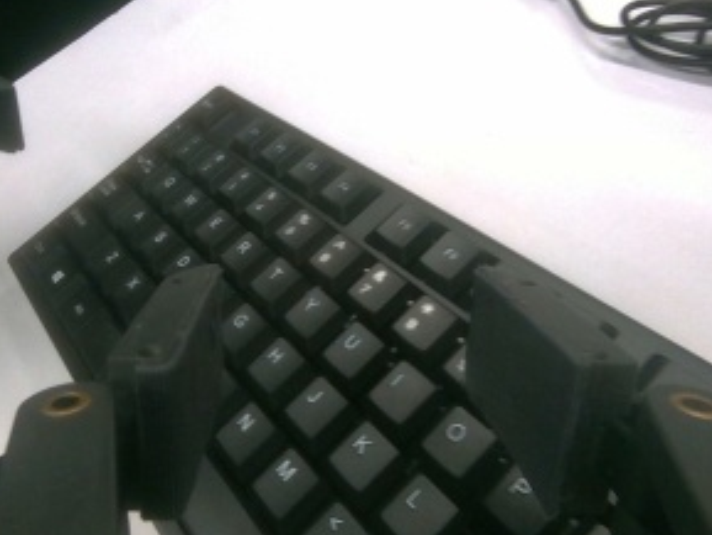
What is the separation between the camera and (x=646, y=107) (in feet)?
0.701

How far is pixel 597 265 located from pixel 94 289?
0.178 metres

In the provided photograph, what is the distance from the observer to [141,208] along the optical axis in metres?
0.212

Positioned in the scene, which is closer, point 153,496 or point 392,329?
point 153,496

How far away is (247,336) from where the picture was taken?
164 mm

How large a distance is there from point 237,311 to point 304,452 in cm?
5.1

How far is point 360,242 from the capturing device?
6.99 inches

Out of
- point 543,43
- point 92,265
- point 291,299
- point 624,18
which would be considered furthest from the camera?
point 543,43

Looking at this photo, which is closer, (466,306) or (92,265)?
(466,306)

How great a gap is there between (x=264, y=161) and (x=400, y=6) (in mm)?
143

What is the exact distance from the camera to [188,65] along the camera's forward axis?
1.015 feet

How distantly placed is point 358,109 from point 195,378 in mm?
199

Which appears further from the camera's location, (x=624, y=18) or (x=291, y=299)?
(x=624, y=18)

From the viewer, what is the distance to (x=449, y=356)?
14.9 centimetres

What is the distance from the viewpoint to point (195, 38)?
32.7cm

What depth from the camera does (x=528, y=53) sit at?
9.74 inches

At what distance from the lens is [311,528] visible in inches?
5.07

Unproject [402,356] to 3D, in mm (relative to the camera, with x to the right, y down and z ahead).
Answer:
(13, 25, 155)

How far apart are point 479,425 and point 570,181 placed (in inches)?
4.19

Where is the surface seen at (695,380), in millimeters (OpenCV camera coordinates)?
(78, 26, 132)

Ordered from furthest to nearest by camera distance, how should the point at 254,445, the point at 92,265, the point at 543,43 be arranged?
the point at 543,43, the point at 92,265, the point at 254,445

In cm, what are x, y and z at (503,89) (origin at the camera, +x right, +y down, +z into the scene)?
(6.2, -7.6, 23.7)

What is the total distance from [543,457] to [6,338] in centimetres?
22.2
